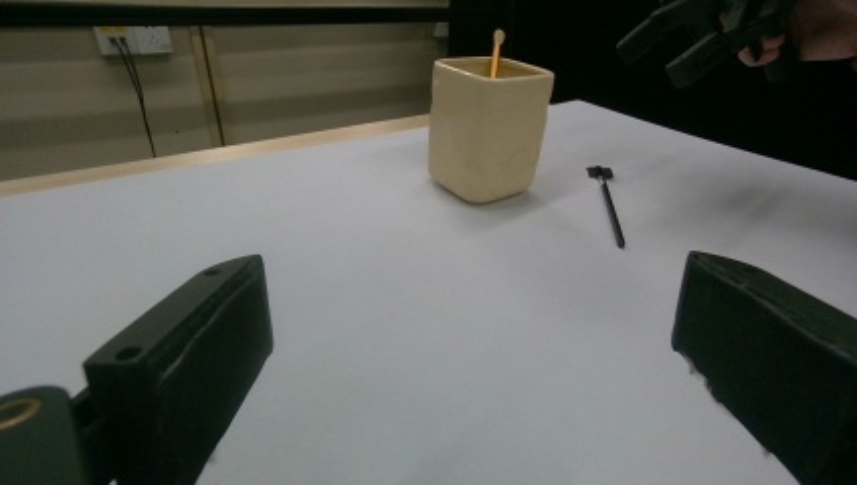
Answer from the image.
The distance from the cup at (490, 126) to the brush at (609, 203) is 14.5 centimetres.
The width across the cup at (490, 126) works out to 9.8 centimetres.
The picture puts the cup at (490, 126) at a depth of 34.4 centimetres.
